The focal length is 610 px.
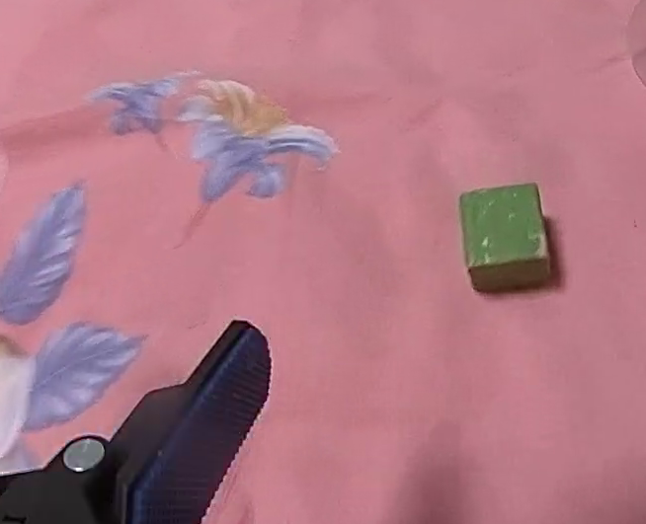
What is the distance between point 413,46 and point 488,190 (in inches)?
4.47

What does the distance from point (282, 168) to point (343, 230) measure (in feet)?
0.140

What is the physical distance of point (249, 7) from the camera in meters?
0.329

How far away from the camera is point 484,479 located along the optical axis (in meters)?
0.188

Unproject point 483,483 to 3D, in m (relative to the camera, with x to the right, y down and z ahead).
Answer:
(0.049, 0.075, 0.188)

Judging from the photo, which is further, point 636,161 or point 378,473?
point 636,161

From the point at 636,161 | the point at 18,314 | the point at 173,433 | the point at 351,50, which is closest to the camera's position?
the point at 173,433

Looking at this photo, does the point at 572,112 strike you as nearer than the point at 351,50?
Yes

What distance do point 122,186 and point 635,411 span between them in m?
0.238

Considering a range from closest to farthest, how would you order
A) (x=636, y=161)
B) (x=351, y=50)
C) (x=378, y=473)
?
1. (x=378, y=473)
2. (x=636, y=161)
3. (x=351, y=50)

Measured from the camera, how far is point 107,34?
0.345m

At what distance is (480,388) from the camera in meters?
0.204

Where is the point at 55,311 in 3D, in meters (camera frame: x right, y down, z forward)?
(-0.123, 0.026, 0.257)

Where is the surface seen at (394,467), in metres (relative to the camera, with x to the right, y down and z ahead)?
(0.021, 0.070, 0.198)

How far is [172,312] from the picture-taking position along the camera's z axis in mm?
244

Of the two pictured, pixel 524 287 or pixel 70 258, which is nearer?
pixel 524 287

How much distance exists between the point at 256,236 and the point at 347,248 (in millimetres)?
39

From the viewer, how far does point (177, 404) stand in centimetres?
9.6

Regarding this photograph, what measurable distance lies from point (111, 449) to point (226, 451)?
25mm

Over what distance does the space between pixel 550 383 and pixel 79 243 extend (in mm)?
212

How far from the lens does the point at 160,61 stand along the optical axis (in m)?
0.318

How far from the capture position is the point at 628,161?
230 millimetres

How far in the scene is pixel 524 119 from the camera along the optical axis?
0.252m
